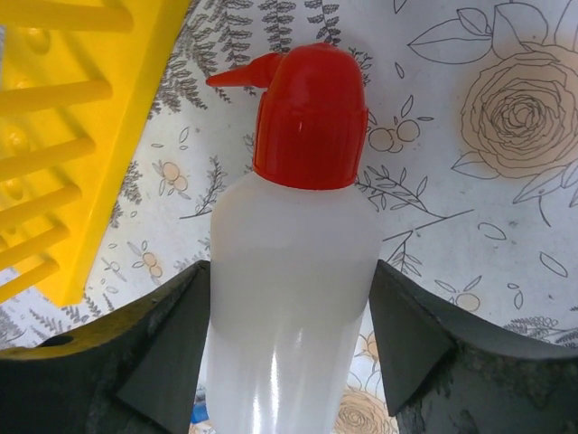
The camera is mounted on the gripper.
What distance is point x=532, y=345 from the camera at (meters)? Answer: 0.069 metres
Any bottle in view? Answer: Yes
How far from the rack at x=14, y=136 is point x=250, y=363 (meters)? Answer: 0.180 metres
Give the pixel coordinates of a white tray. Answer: No white tray visible
